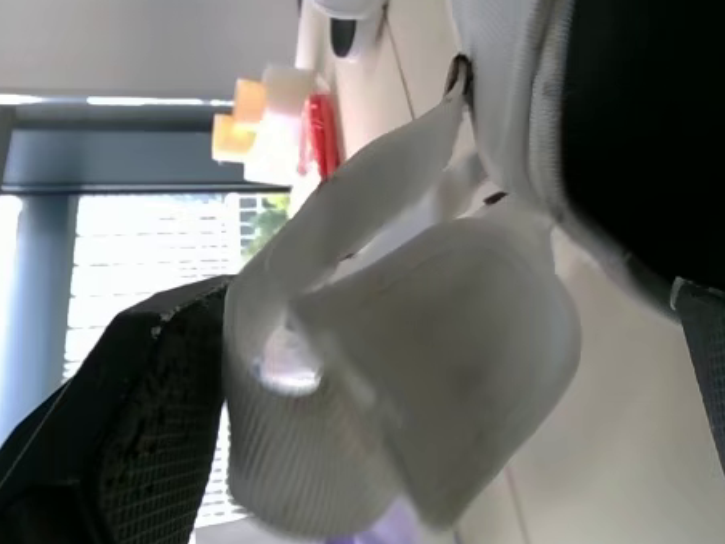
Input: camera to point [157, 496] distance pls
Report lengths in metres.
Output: Somewhere near 0.070 metres.
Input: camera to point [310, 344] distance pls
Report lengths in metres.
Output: Somewhere near 0.087 metres.
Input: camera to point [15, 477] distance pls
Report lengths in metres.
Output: Somewhere near 0.058 metres.
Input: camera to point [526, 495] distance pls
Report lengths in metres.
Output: Somewhere near 0.222 metres.
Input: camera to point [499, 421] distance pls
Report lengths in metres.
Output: Somewhere near 0.103 metres.
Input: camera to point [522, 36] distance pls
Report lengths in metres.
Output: Somewhere near 0.096 metres.
